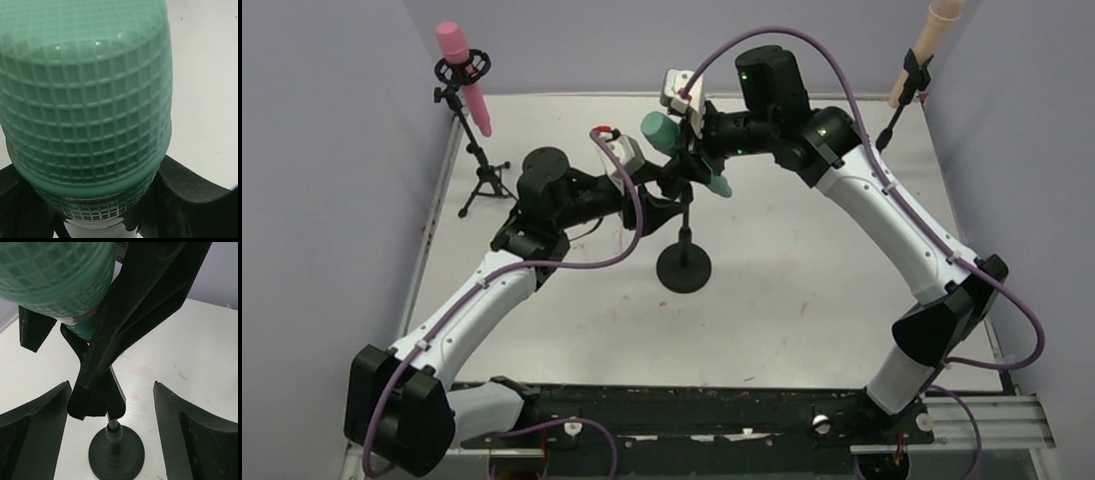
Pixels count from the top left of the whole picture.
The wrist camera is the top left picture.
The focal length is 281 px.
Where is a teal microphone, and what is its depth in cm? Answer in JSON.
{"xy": [76, 70], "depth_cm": 5.5}
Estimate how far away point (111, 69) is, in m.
0.056
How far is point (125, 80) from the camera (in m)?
0.058
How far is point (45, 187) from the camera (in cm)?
7.5
